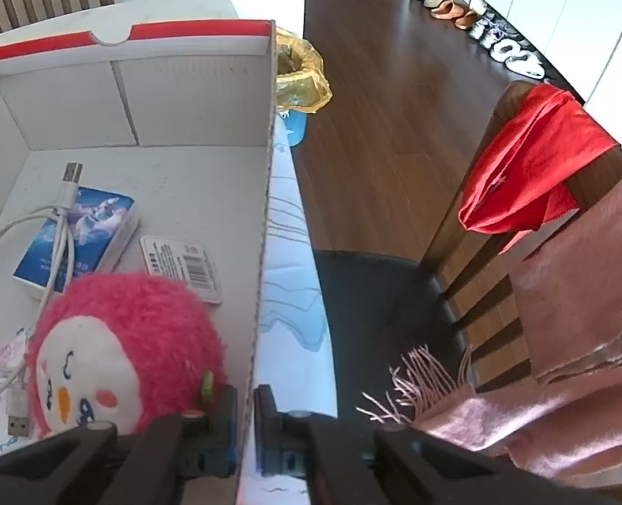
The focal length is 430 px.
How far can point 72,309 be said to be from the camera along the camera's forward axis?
0.157 metres

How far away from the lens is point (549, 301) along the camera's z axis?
39.8 centimetres

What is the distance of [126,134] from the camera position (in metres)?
0.294

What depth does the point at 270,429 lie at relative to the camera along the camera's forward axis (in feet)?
0.319

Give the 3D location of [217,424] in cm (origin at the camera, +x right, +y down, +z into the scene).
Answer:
(-2.3, 4.3, 9.9)

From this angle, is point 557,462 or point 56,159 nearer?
point 56,159

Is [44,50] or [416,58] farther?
[416,58]

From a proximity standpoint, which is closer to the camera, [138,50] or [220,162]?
[138,50]

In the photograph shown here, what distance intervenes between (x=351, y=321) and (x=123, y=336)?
1.579 ft

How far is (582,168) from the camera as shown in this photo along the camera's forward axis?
1.199ft

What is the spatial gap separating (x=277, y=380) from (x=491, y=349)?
0.430 m

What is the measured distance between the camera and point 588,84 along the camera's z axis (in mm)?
1474

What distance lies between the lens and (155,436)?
80mm

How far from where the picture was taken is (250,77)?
260 millimetres

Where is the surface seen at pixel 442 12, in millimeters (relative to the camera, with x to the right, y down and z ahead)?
(794, -1385, 2119)

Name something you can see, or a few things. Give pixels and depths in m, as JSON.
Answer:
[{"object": "pink scarf", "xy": [611, 316], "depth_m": 0.325}, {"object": "yellow-bagged bin", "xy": [302, 73], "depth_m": 1.159}, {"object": "pink plush penguin", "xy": [122, 351], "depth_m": 0.141}, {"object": "red cloth", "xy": [531, 171], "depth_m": 0.405}, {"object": "blue packet", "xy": [82, 241], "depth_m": 0.225}]

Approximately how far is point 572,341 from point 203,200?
1.215ft

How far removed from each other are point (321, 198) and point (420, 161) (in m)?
0.400
